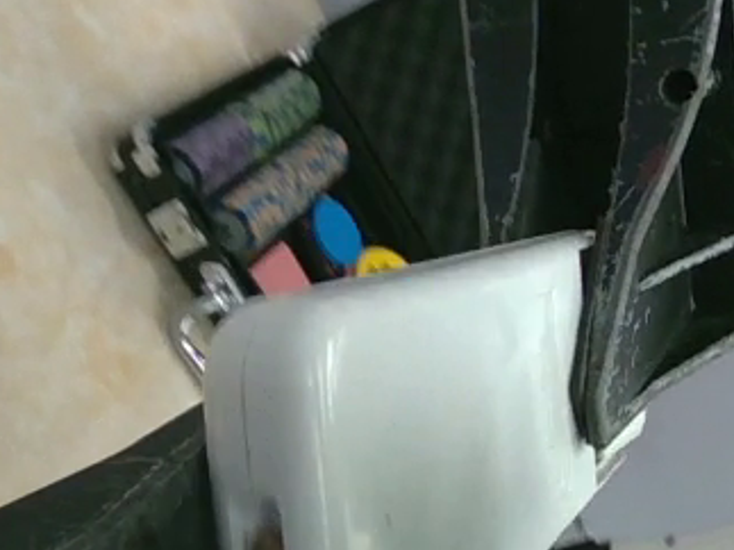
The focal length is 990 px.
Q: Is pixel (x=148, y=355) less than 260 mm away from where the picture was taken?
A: no
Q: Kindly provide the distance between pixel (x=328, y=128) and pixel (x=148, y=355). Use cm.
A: 26.0 cm
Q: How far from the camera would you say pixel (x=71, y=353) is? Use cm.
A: 52.2 cm
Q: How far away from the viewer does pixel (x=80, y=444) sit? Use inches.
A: 19.9 in
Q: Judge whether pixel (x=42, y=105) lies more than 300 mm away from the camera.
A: yes
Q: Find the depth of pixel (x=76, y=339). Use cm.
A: 52.7 cm
